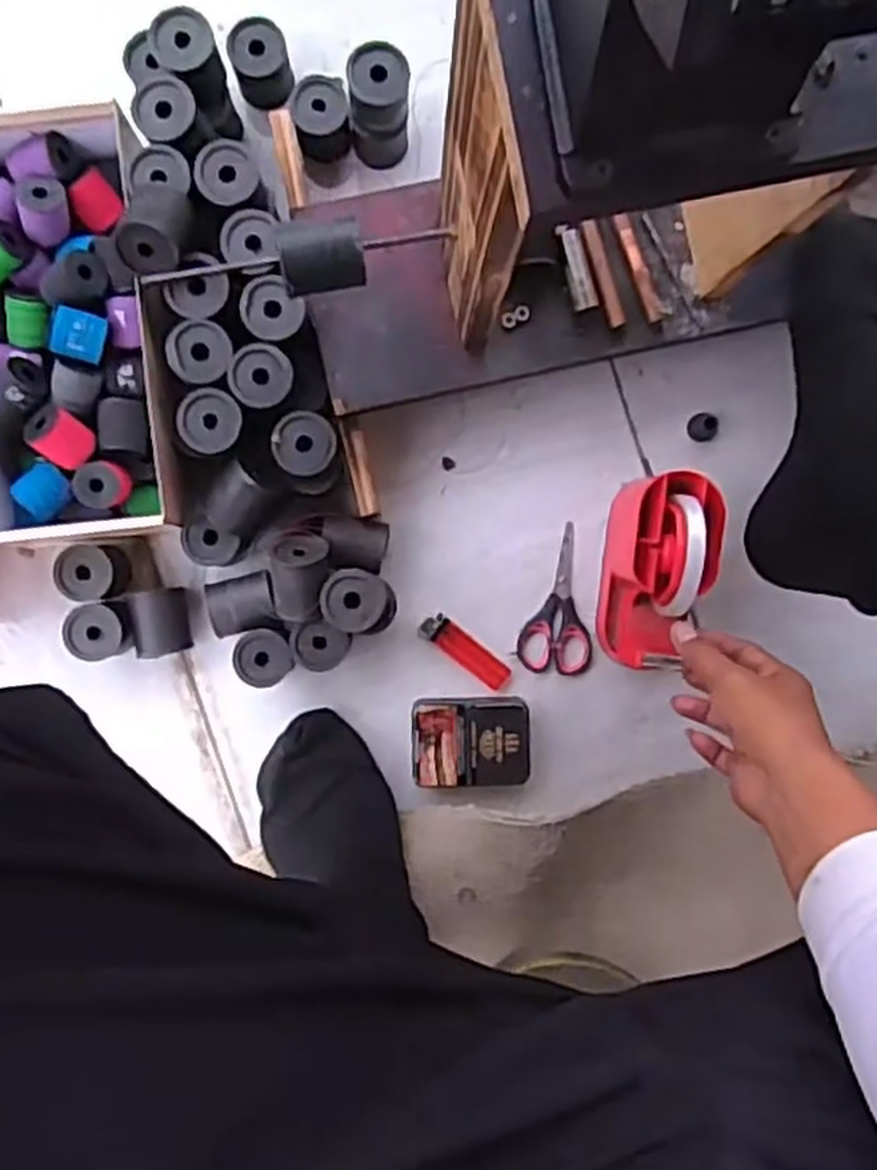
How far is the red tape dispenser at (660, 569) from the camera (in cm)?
67.7
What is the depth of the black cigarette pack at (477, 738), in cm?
71.5
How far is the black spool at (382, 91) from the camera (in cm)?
64.0
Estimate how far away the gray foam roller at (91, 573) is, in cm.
69.0
